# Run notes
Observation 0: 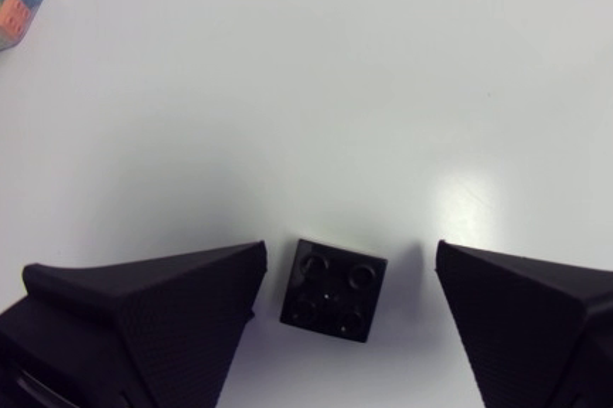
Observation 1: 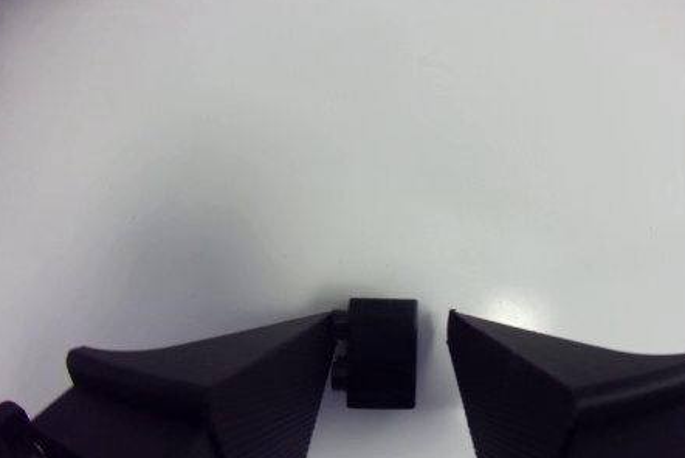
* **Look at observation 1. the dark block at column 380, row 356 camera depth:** 0.107m.
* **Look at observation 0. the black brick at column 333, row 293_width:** 0.032m.
